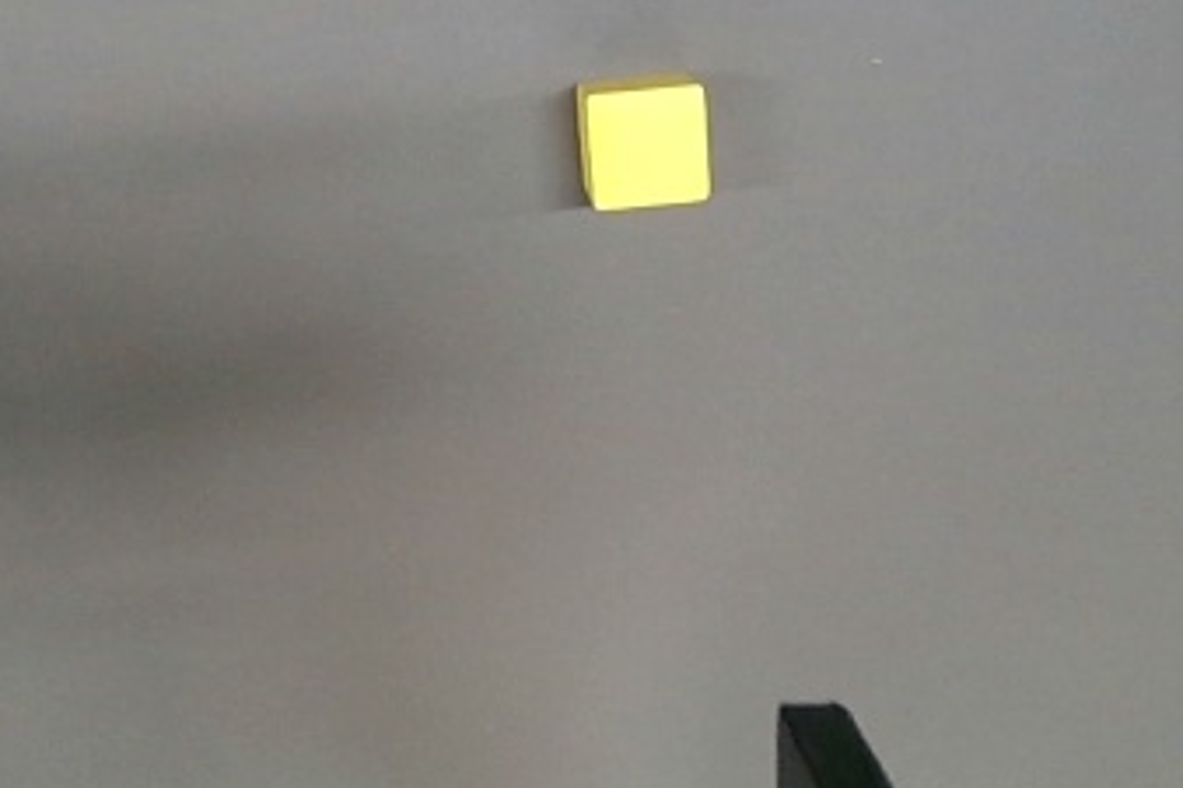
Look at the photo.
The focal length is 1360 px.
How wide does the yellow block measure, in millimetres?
52 mm

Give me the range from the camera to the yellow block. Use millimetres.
565 mm

